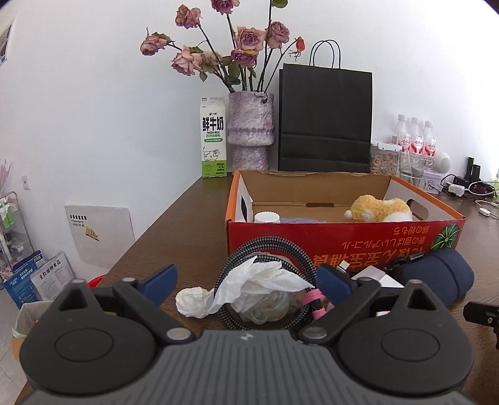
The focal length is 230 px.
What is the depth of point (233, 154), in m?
0.665
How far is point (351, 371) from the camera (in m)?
0.041
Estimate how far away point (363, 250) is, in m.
0.229
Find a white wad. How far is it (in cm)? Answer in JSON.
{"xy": [192, 301], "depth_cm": 19.4}
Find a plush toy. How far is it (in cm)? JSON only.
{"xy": [379, 209], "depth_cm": 31.4}
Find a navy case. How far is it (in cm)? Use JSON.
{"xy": [443, 274], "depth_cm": 17.4}
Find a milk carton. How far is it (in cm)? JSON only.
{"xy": [214, 137], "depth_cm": 62.6}
